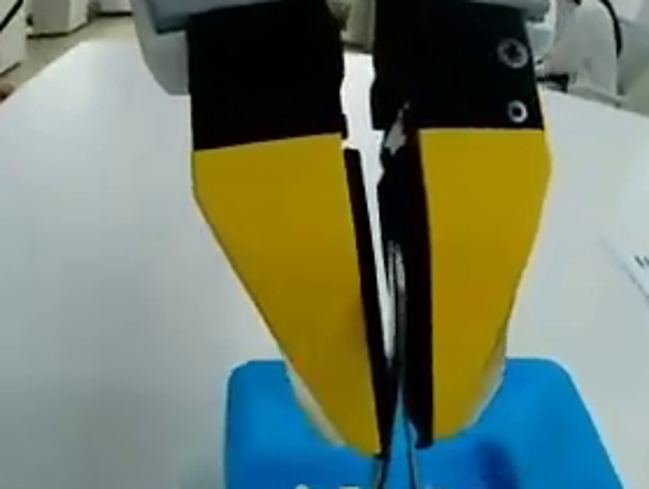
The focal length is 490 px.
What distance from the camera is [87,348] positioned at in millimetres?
211

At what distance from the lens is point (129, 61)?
1.856ft

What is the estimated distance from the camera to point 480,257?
0.222 feet

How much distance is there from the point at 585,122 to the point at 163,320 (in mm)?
637

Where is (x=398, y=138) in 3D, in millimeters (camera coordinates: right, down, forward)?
(11, -17, 75)

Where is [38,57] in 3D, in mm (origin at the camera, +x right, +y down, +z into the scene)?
(-2154, -1378, 3002)

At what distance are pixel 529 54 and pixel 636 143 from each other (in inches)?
27.14

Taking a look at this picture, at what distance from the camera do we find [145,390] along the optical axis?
0.651 ft

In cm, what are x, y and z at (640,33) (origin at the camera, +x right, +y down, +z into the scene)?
(137.0, -98.3, 172.5)

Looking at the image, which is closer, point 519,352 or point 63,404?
point 63,404

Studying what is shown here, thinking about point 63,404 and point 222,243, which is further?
point 63,404

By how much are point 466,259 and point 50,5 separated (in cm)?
439.1

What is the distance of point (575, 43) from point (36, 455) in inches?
90.37

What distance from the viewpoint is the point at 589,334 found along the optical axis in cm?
25.9

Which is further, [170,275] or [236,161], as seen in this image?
[170,275]

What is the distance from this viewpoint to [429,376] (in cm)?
6.9

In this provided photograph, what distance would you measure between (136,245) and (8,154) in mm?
190

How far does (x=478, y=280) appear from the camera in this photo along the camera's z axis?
6.8 centimetres

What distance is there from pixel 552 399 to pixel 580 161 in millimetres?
408

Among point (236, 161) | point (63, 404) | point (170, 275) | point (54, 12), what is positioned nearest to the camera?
point (236, 161)

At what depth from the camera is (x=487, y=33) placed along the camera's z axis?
0.070 meters

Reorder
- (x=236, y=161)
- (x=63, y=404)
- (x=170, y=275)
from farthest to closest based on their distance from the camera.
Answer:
(x=170, y=275) → (x=63, y=404) → (x=236, y=161)

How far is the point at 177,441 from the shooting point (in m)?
0.181
